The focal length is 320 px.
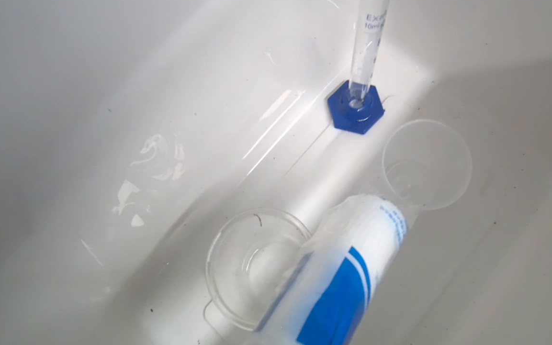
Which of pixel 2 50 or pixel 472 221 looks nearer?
pixel 2 50

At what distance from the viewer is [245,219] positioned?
23.8cm

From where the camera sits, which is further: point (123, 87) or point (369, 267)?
point (123, 87)

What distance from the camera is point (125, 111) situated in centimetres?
14.6

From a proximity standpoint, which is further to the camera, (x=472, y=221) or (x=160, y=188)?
(x=472, y=221)

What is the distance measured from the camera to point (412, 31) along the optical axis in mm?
242

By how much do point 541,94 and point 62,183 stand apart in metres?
0.27

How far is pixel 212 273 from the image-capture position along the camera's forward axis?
0.751ft

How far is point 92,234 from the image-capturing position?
0.565ft

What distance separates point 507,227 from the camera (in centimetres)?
21.4

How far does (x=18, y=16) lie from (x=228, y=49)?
83 millimetres

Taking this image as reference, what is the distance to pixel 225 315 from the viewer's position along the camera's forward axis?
0.22 metres

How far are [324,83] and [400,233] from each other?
15.8cm

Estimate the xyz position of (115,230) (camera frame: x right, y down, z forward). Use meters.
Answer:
(-0.088, 0.032, 0.186)

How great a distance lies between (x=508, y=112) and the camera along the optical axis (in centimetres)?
22.2

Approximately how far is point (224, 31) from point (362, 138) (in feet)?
0.43

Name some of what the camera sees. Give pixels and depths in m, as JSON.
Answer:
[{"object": "slim graduated cylinder", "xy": [374, 24], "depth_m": 0.175}, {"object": "blue-and-white labelled container", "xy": [346, 282], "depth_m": 0.105}]

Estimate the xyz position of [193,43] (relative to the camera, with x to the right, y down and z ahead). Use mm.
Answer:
(-35, -52, 152)
